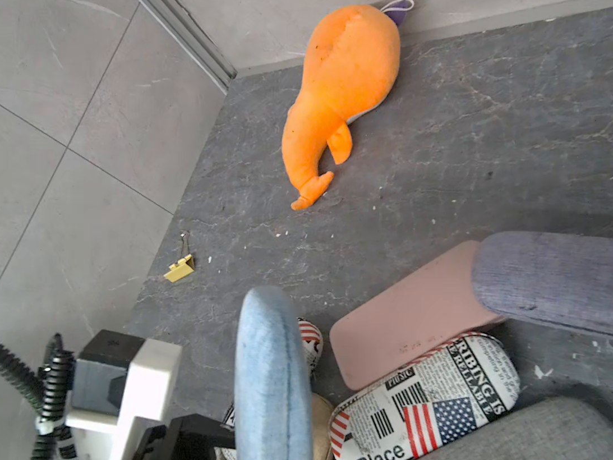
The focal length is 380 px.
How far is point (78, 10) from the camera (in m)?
0.58
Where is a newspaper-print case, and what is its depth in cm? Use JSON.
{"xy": [453, 390], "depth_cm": 28.6}
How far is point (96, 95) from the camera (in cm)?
61.6
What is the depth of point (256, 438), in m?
0.18
